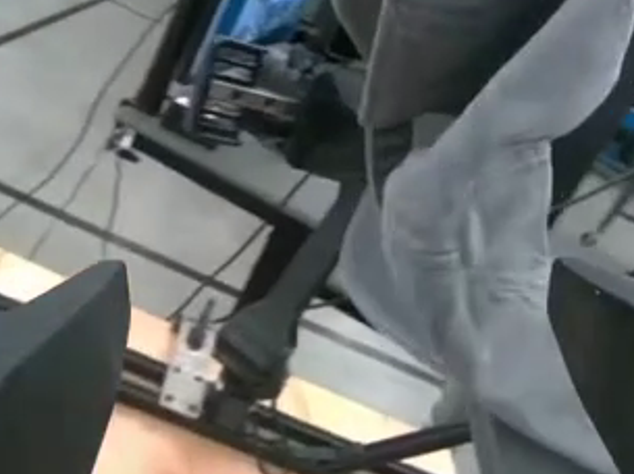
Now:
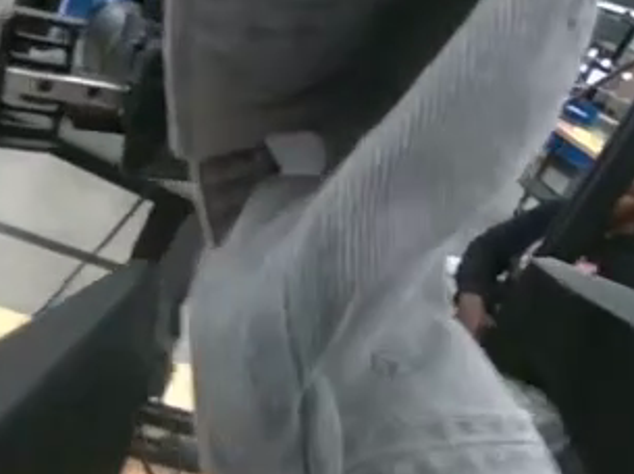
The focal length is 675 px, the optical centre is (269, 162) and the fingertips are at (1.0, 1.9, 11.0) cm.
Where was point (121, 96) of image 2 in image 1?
[291, 106]
